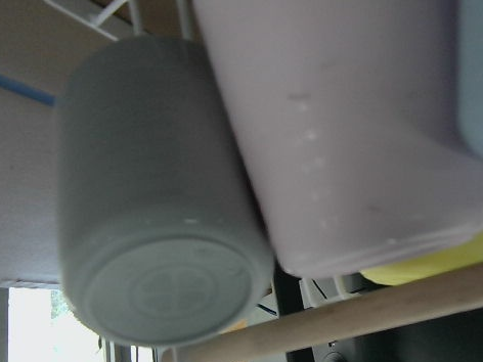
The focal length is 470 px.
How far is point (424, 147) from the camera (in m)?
0.10
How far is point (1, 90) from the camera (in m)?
0.27
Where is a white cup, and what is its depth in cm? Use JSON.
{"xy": [165, 252], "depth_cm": 11.3}
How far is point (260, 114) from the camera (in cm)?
10.6
